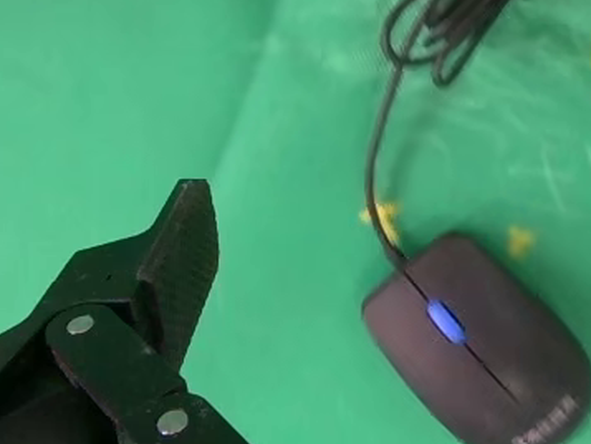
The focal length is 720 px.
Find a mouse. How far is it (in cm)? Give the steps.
Position in the image: (480, 347)
Opposite edges: (425, 404), (539, 300)
Apparent size = sqrt((539 - 425)^2 + (404 - 300)^2) = 154 px
Real size: about 6.1 cm
Depth = focal length * real size / apparent size = 720 * 6.1 / 154 = 28.5 cm
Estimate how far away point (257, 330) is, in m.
0.28
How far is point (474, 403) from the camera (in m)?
0.29
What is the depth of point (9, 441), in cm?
9.1
